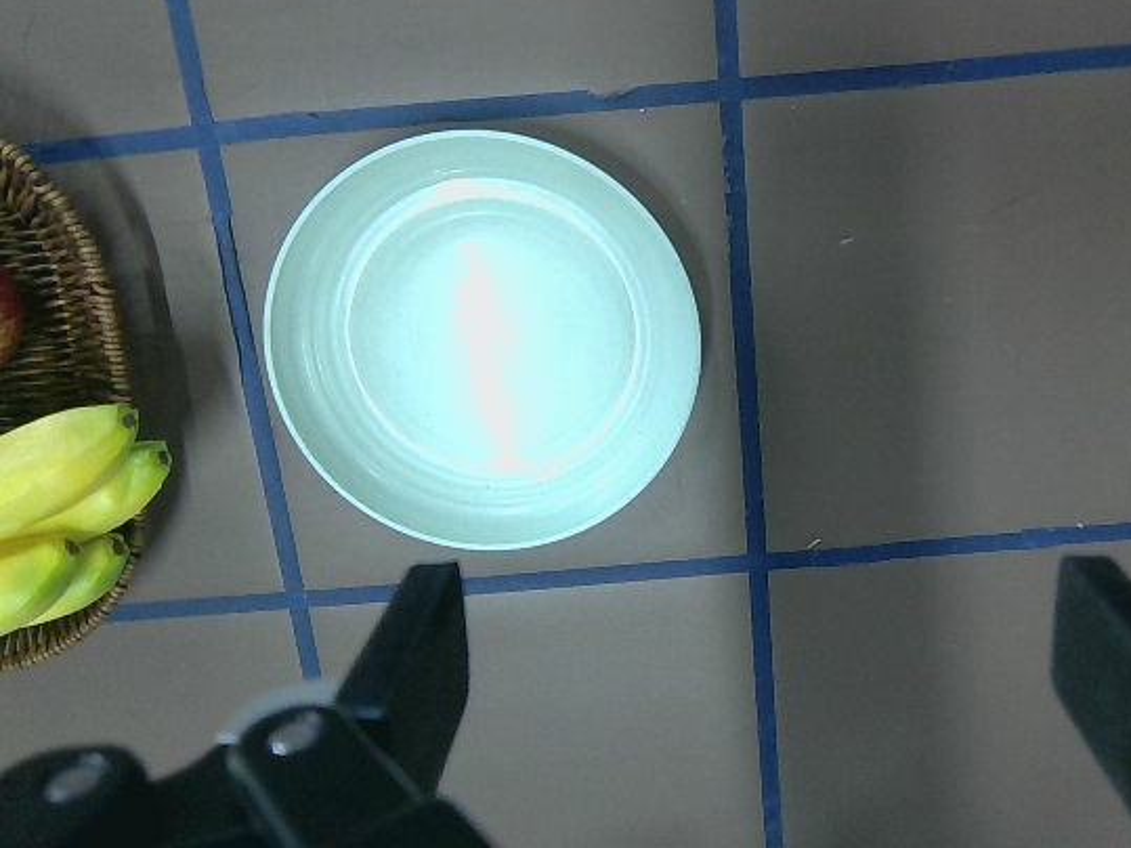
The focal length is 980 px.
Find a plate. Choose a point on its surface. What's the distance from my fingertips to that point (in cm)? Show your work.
Where the fingertips would meet: at (758, 579), depth ~ 15.9 cm
Plate: at (483, 322), depth ~ 46.2 cm
Ahead = object depth - fingertip depth = 46.2 - 15.9 = 30.3 cm
Right of the fingertips ~ -10.8 cm
Down from the fingertips ~ -4.8 cm
Total distance = sqrt(ahead**2 + right**2 + down**2) = sqrt(30.3**2 + (-10.8)**2 + (-4.8)**2) = 32.5 cm
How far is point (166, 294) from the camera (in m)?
0.462
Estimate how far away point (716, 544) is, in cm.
50.3
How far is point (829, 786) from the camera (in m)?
0.545
